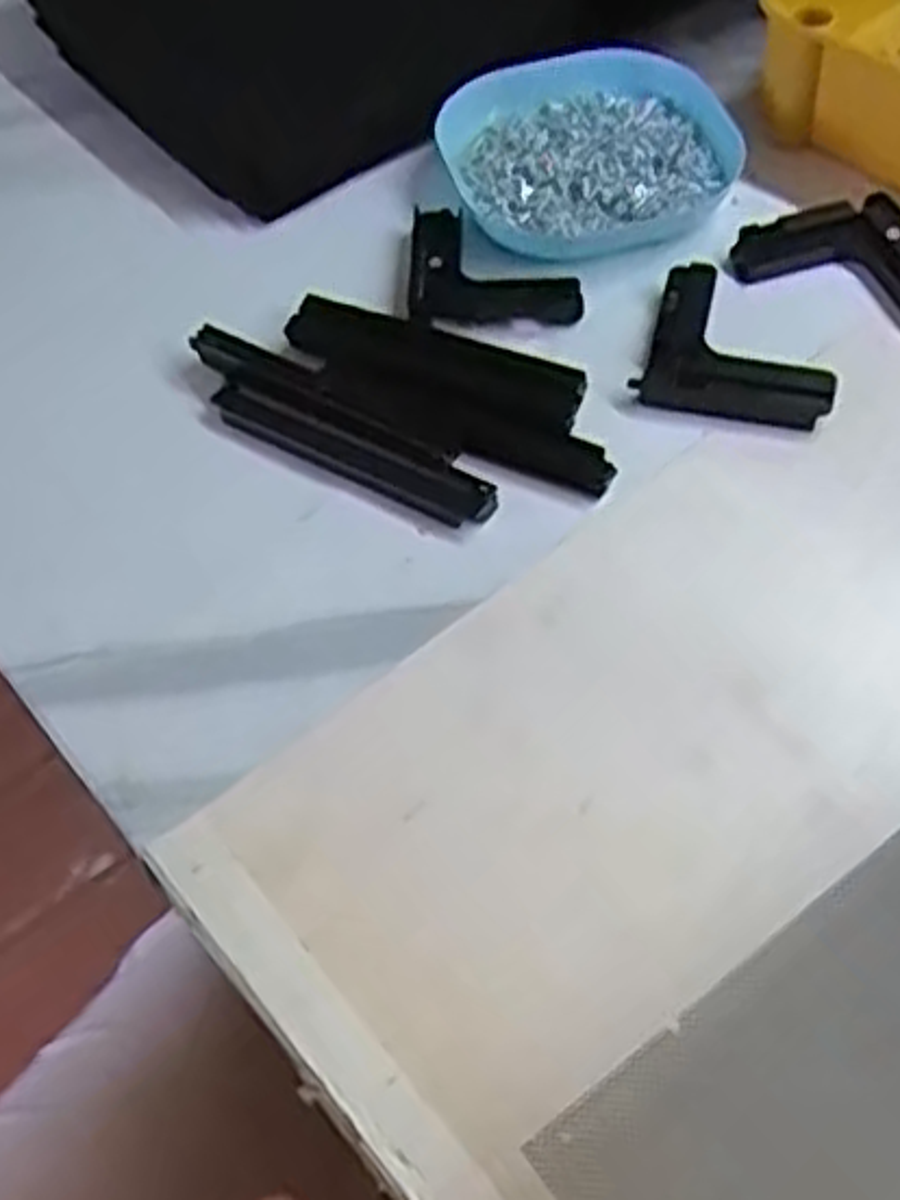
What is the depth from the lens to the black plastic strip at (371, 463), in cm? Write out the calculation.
Opposite edges: (219, 388), (493, 513)
Actual size across the line of sight ≈ 11.8 cm
Size in pixels = sqrt((493 - 219)^2 + (513 - 388)^2) = 301 px
Focal length ≈ 1240 px
Depth = focal length * actual size / size in pixels = 1240 * 11.8 / 301 = 48.6 cm
